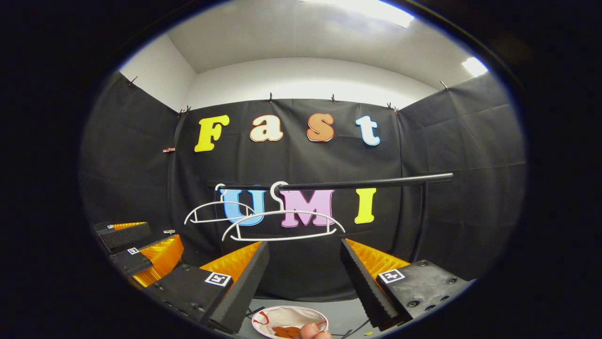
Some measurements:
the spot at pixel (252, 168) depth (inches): 36.4
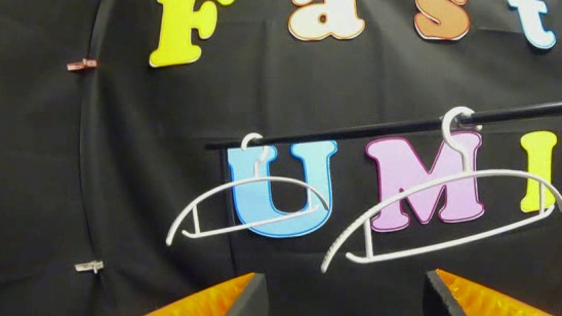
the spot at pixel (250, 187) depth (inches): 35.8
